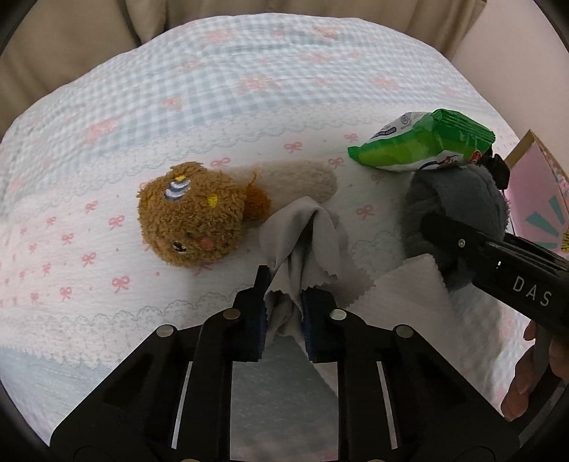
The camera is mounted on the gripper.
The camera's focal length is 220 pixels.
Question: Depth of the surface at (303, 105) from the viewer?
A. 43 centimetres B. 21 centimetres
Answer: B

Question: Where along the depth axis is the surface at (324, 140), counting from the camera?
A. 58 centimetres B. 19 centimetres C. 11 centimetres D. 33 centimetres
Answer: B

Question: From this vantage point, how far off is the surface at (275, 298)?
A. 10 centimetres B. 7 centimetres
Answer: A

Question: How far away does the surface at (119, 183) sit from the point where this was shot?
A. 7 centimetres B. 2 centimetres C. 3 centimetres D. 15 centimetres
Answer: D

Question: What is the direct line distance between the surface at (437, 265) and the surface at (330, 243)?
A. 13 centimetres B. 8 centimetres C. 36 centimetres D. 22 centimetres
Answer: B

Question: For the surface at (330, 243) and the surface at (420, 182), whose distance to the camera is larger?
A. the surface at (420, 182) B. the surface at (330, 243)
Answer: A

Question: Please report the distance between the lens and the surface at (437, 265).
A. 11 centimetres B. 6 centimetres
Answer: A

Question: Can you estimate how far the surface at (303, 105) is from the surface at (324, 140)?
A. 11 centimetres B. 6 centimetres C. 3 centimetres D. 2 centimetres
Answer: B

